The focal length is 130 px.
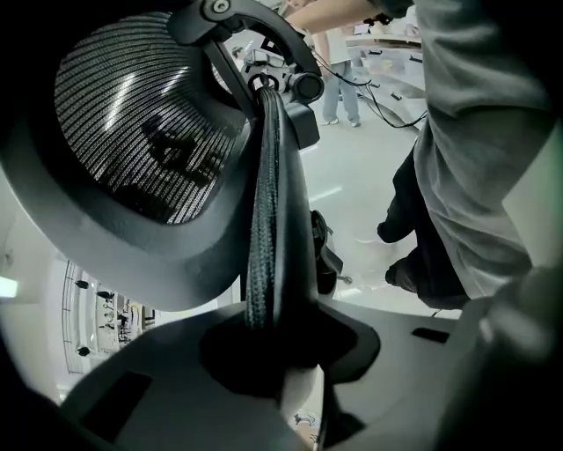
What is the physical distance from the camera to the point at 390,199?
3.075 ft

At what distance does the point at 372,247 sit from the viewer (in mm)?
948

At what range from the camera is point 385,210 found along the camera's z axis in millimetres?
944

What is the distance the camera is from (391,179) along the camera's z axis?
0.96 metres
